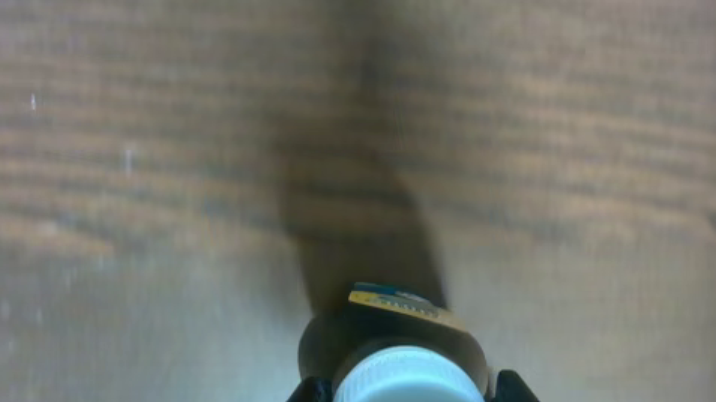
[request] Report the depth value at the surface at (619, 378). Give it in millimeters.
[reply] Roughly 188mm.
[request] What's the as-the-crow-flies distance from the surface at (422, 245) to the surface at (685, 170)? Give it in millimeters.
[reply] Roughly 120mm.
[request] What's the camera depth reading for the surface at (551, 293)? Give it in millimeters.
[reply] Roughly 191mm.
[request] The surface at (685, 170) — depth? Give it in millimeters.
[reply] Roughly 199mm.
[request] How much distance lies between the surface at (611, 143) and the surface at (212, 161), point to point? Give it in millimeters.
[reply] Roughly 163mm.
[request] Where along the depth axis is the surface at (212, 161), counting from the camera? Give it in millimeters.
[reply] Roughly 193mm.
